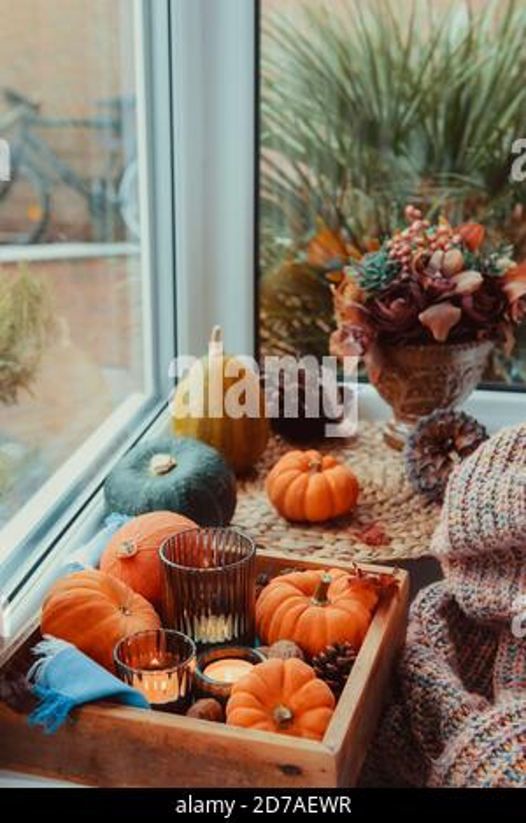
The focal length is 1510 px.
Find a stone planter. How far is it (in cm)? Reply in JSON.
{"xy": [425, 381], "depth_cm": 212.2}
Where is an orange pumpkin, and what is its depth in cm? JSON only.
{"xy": [319, 608], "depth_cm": 166.8}
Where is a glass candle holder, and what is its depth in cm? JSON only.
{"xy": [209, 585], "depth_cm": 165.6}
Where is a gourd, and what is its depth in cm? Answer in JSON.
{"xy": [216, 409], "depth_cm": 210.6}
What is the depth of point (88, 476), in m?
2.03
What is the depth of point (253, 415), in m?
2.13
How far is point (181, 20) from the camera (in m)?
2.18
